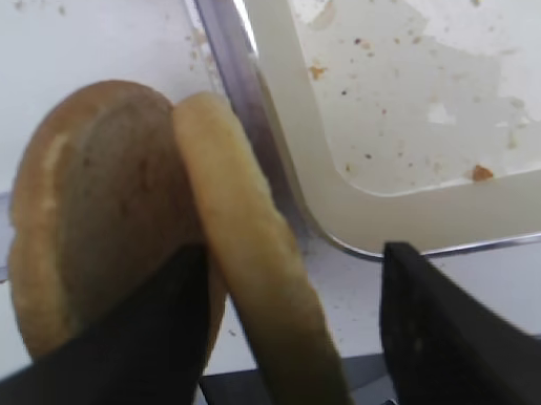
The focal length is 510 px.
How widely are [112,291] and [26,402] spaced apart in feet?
0.17

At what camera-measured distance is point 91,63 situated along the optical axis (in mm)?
173

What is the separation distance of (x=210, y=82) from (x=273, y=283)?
3.82 inches

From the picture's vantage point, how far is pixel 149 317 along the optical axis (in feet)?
0.28

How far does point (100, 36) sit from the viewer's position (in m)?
0.17

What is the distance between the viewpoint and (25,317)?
0.337 ft

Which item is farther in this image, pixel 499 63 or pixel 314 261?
pixel 314 261

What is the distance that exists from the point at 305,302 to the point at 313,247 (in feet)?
0.33

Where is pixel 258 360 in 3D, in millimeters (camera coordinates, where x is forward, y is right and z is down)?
(97, -2, 29)

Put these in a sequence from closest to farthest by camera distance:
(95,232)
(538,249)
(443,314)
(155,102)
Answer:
(443,314)
(95,232)
(155,102)
(538,249)

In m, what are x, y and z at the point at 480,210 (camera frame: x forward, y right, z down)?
(0.160, 0.066, 0.002)

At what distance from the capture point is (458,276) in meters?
0.19

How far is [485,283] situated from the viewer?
7.48 inches

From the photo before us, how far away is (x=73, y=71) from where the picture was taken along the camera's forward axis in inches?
6.90

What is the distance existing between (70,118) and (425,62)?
0.10 metres

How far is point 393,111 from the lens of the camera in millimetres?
163

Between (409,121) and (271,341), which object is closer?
(271,341)

